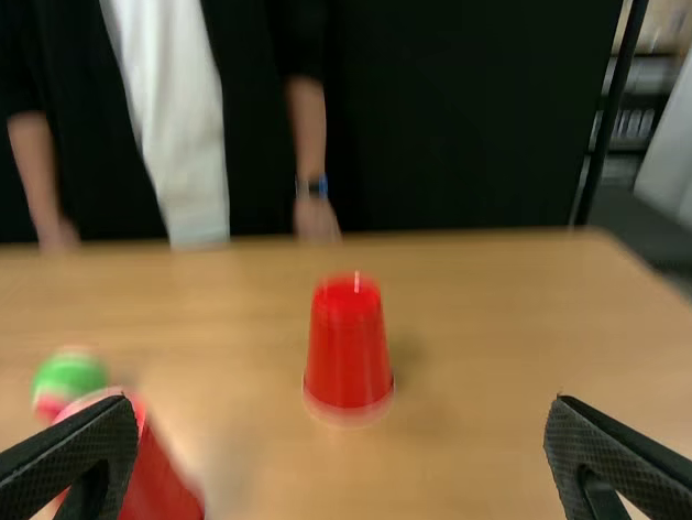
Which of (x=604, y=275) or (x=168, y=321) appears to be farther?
(x=604, y=275)

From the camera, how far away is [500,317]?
0.537 metres

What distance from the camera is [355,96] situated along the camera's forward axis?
0.855m

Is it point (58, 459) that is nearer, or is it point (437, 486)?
point (58, 459)

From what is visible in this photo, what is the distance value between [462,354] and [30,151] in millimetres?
751

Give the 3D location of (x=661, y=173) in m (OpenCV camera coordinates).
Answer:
(1.589, -0.435, 2.156)

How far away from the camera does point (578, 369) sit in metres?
0.461

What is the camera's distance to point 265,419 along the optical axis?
0.410 m

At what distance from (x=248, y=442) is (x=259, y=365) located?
0.099 m

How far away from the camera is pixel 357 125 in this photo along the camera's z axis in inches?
34.68

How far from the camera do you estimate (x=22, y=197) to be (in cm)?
75.8

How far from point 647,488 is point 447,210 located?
97.9cm

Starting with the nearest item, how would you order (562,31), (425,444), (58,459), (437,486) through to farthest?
1. (58,459)
2. (437,486)
3. (425,444)
4. (562,31)

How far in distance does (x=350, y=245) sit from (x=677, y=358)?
44.7 cm

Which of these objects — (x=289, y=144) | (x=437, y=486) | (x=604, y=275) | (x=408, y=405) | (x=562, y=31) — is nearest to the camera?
(x=437, y=486)

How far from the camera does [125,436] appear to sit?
90mm

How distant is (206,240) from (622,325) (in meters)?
0.649

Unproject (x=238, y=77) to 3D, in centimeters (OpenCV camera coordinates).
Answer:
(-16.7, -28.2, 65.7)

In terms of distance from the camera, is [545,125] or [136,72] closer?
[136,72]

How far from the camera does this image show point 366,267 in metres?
0.645

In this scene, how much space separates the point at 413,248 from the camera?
69.3 cm

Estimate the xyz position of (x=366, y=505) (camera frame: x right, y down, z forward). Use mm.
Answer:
(17, 195, 337)

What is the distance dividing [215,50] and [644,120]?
2.321 meters
